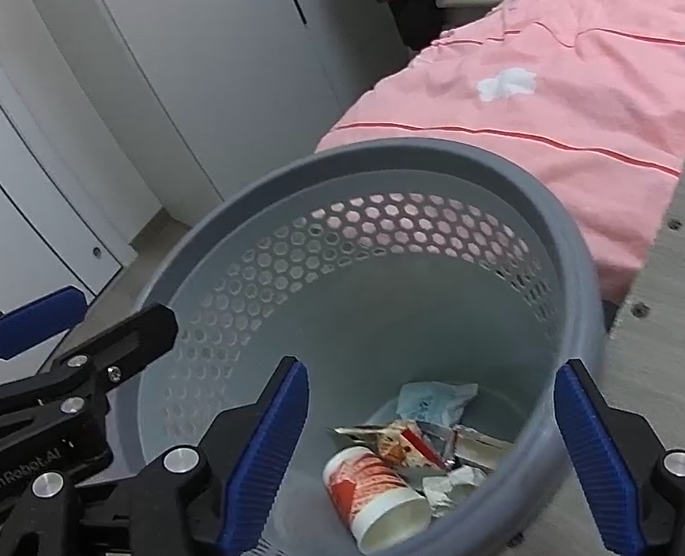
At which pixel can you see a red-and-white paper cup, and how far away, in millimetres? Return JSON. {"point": [371, 494], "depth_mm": 349}
